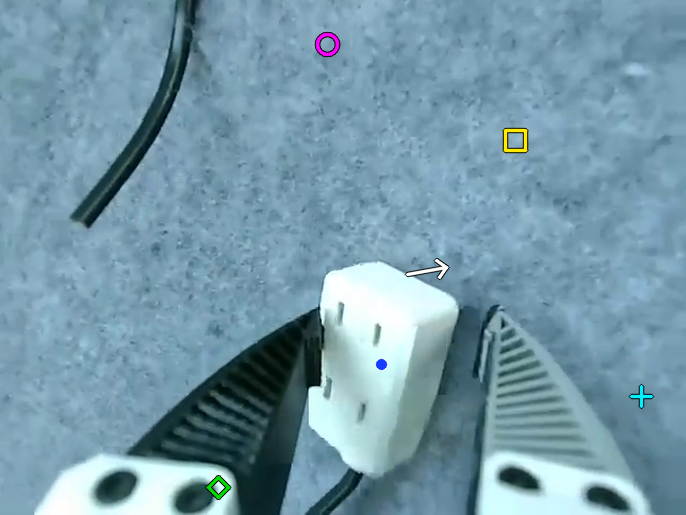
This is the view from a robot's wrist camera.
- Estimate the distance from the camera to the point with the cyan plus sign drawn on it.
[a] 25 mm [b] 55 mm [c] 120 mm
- c
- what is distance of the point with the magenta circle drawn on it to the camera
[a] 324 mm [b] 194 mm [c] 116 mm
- c
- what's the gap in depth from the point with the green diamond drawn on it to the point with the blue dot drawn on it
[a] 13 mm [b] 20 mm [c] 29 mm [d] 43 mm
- d
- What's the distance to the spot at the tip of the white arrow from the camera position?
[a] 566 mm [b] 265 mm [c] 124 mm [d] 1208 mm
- c
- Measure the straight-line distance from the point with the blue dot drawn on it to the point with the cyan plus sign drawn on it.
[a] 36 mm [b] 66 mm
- b
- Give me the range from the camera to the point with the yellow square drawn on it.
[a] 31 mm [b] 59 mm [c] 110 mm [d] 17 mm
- c
